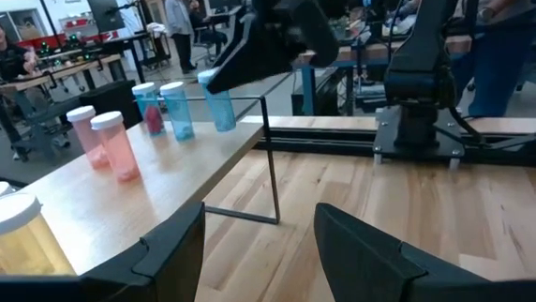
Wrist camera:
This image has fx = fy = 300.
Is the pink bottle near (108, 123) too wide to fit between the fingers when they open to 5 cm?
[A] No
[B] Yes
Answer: [A] No
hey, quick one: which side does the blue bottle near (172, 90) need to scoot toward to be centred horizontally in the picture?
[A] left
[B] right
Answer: [B] right
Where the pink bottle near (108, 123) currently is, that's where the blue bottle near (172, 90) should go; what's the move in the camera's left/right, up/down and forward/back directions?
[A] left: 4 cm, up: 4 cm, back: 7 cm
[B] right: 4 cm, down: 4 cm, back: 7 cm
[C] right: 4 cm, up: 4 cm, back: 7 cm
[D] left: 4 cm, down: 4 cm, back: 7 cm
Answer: [D] left: 4 cm, down: 4 cm, back: 7 cm
